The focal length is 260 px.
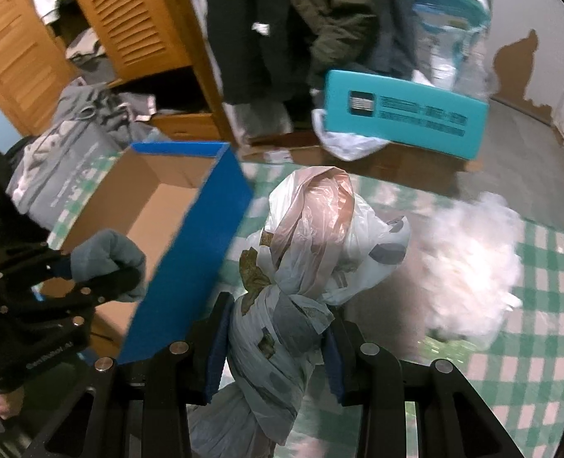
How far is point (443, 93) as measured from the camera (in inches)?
14.72

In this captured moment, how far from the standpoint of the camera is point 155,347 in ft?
0.768

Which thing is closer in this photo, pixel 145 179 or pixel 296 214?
pixel 296 214

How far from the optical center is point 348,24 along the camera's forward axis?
13.63 inches

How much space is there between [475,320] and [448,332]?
3.1 centimetres

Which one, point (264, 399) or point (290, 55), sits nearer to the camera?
point (264, 399)

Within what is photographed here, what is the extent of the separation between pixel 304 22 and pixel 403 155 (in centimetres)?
38.3

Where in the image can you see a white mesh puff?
[471,258]

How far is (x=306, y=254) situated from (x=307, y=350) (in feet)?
0.131

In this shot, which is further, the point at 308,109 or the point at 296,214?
the point at 308,109

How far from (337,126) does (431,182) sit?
284mm

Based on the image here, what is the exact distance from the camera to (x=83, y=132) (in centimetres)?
53.0

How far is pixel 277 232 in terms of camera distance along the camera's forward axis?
0.106 metres

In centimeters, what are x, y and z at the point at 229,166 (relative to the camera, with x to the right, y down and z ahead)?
(-6.5, -7.8, 31.2)

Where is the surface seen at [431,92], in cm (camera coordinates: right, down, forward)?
(29.0, -26.5, 38.1)

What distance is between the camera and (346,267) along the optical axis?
103mm

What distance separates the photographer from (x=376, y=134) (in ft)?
1.582

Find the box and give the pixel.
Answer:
(194, 258)

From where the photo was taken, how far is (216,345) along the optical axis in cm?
8.2
